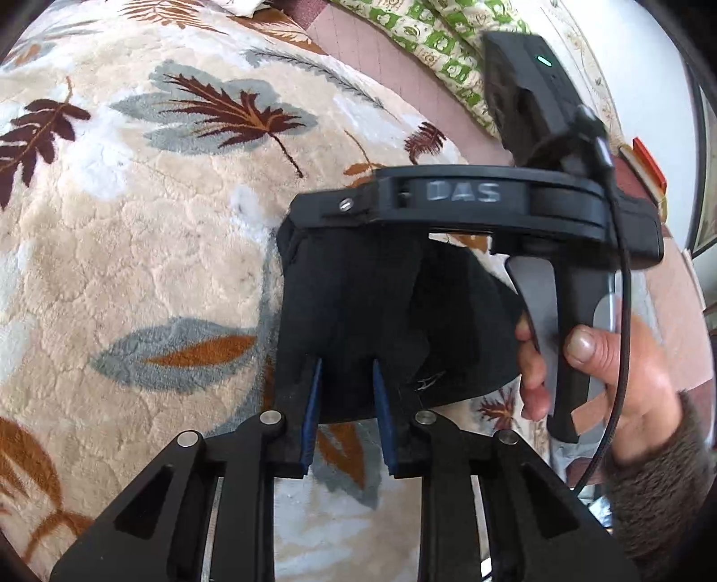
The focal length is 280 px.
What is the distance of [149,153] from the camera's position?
10.6cm

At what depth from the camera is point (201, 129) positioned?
0.443 feet

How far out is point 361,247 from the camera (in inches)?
4.67

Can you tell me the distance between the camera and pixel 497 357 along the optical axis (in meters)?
0.235

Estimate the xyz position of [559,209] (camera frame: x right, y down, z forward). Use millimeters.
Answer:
(63, -24, 60)

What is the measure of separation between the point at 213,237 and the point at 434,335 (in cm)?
15.5

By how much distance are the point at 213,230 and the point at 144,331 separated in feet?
0.196

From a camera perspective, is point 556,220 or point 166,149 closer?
point 556,220

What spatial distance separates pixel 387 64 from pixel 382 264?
439 mm

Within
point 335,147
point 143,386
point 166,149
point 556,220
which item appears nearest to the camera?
point 556,220

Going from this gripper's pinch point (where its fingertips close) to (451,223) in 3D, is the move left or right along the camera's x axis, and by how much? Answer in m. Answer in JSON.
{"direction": "right", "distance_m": 0.033}

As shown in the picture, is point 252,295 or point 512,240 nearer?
point 512,240

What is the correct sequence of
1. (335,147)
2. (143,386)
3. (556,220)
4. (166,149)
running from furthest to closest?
(335,147) → (166,149) → (143,386) → (556,220)

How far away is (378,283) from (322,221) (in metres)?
0.038

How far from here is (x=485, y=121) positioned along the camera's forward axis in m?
0.372

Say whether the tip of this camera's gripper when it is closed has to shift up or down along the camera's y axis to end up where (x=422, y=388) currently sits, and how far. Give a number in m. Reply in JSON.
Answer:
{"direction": "down", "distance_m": 0.030}

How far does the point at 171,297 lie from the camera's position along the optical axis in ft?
0.335

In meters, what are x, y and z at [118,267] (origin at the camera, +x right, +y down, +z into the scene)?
(-0.096, -0.011, 0.087)

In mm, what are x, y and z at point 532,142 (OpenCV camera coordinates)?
(71, -57, 74)

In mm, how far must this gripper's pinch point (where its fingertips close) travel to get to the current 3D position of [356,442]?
48

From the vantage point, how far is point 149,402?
8.0 cm

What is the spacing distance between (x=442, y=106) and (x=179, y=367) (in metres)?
0.540

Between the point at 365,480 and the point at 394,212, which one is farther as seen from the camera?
the point at 365,480

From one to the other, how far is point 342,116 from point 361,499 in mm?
327

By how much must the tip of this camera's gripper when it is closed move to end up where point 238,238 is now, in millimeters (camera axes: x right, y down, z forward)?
(-54, -63, 2)

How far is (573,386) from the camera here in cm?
9.4

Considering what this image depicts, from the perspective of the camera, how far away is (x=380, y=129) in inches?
11.60
